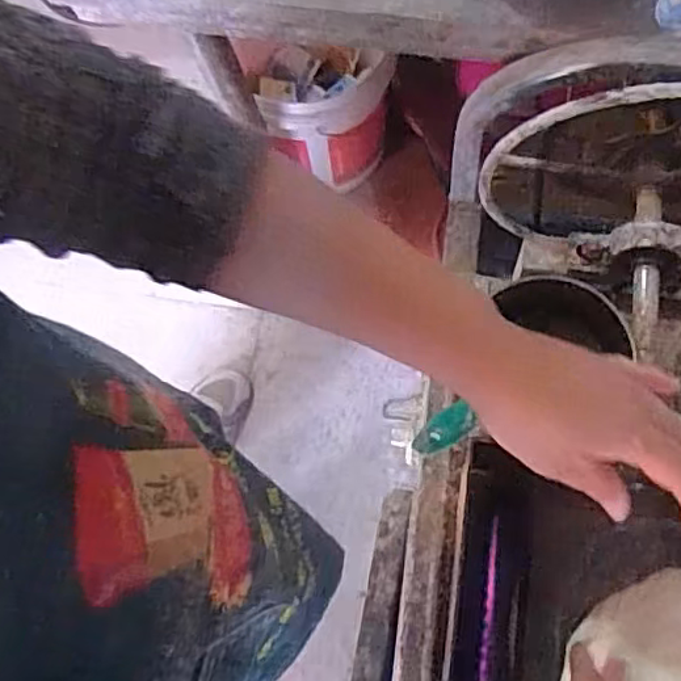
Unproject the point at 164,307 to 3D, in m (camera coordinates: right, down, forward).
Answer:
(-0.312, -0.061, 1.399)

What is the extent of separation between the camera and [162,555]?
0.444 m

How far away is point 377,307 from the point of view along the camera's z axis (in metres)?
0.365

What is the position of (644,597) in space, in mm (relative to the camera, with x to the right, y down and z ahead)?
(198, 168, 460)

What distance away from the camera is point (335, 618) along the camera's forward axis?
1263 mm

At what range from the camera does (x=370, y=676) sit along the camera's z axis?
27.54 inches

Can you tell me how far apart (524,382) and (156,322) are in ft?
3.669

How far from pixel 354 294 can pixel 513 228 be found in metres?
0.375

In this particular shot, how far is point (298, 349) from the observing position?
4.399ft

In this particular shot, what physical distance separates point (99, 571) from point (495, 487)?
14.14 inches

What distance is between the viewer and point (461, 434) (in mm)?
501

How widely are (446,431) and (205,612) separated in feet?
0.654

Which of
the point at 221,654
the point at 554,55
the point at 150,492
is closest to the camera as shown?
the point at 150,492

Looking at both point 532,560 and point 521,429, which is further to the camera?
point 532,560

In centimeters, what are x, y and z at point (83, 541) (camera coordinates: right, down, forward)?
(-11.1, 8.9, 34.9)

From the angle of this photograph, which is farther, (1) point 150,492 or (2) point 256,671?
(2) point 256,671

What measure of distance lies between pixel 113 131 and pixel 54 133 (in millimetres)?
23

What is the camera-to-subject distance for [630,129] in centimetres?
58.1

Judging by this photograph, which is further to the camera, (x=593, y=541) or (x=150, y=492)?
(x=593, y=541)

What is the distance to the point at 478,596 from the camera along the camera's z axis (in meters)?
0.608

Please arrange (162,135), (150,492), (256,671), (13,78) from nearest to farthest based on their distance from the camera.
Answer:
(13,78), (162,135), (150,492), (256,671)

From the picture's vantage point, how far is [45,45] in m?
0.294

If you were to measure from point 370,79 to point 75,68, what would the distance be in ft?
3.133
